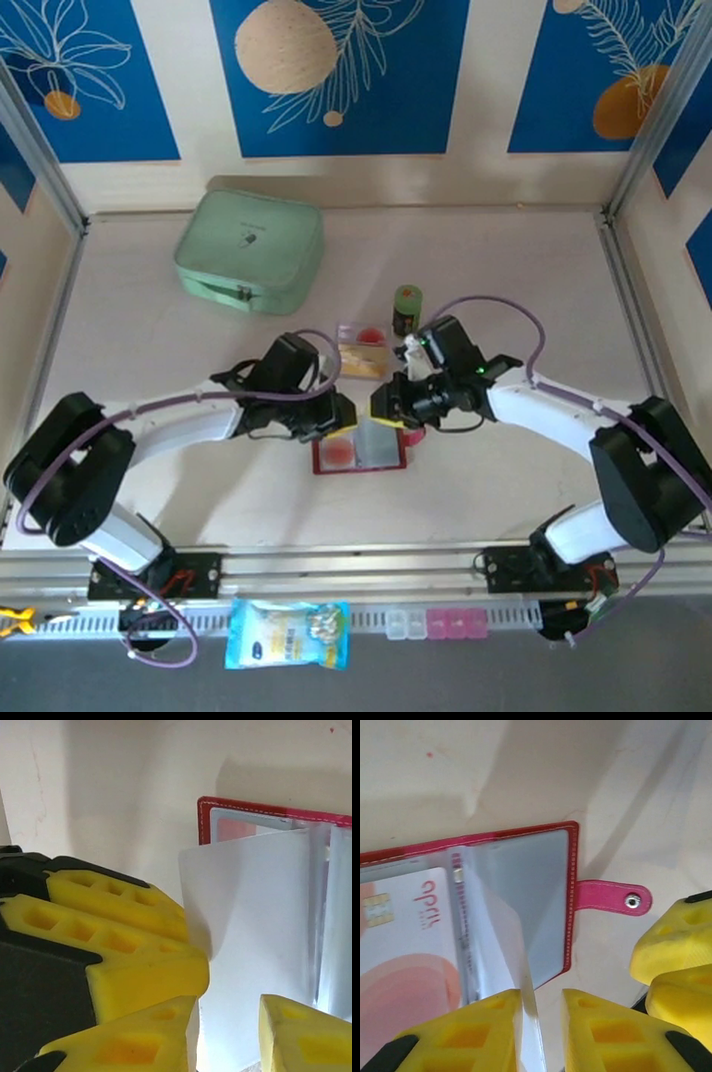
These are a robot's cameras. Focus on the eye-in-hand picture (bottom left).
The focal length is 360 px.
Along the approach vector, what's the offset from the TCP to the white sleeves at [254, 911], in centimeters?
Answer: 4.9 centimeters.
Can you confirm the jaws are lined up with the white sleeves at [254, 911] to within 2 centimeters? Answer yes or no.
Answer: Yes.
